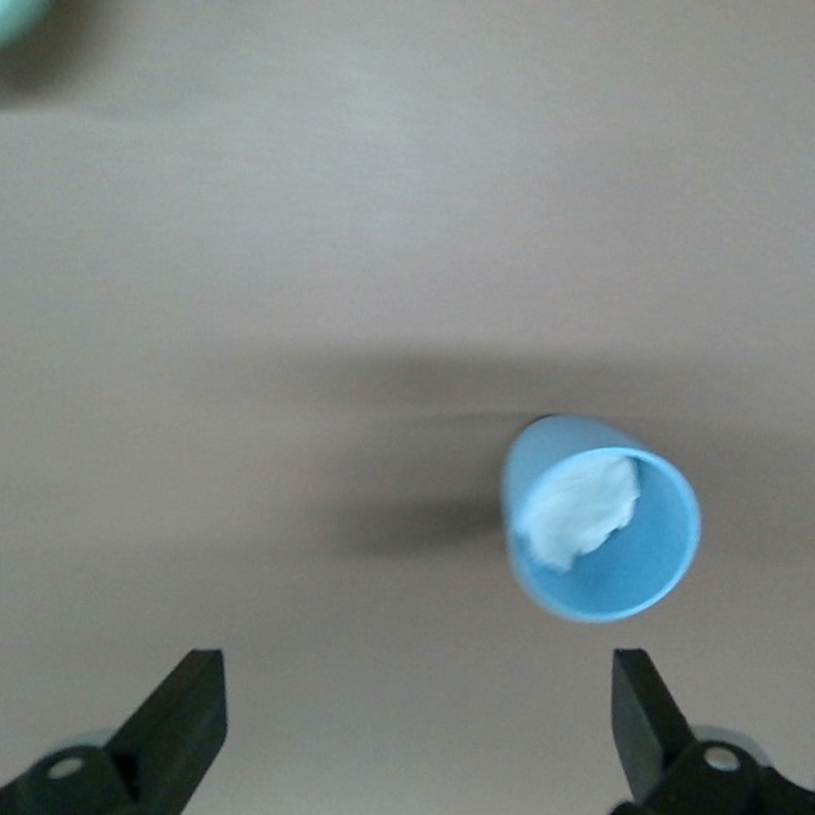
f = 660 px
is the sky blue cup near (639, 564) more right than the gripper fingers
Yes
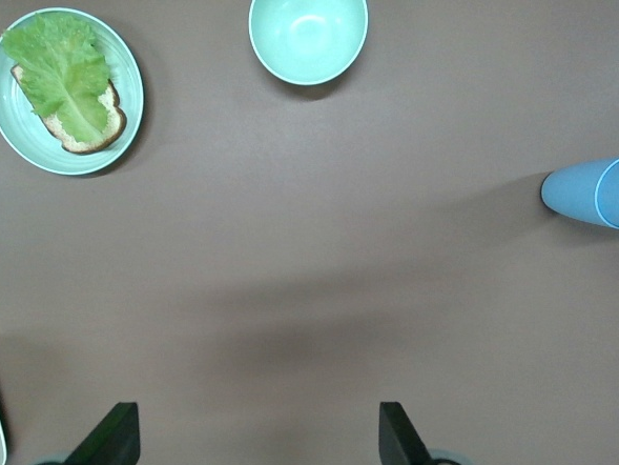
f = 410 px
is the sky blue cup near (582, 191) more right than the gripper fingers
Yes
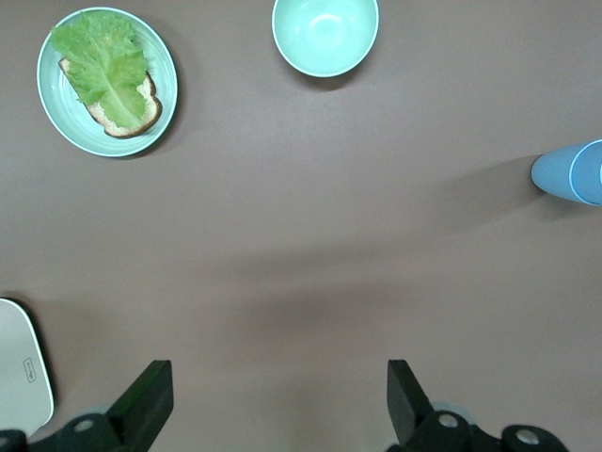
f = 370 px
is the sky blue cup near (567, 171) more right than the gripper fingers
Yes
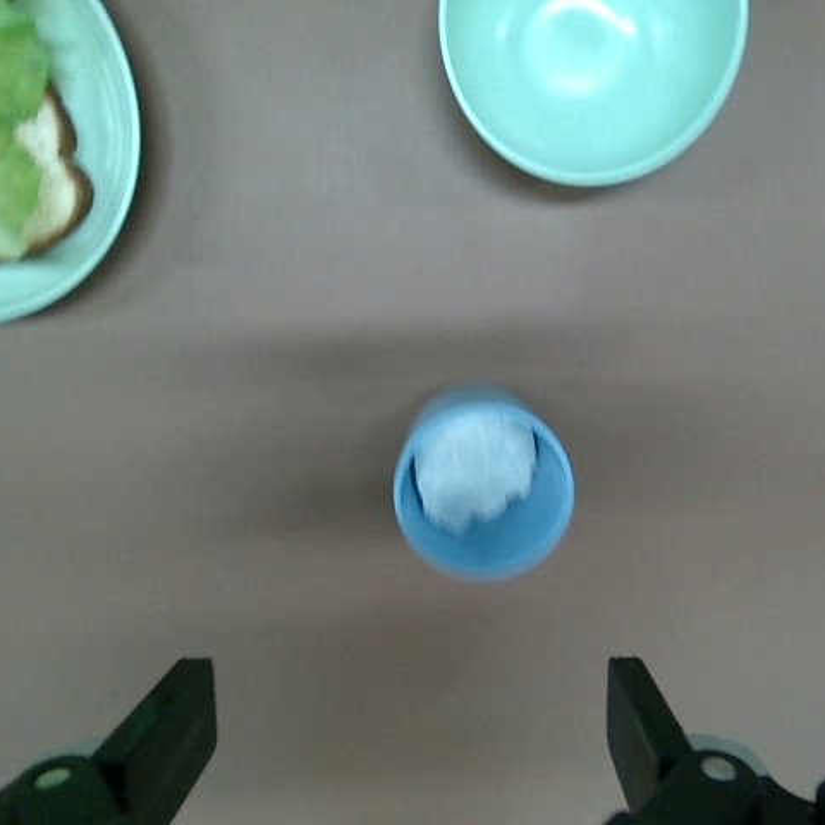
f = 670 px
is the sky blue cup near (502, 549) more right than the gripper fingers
Yes
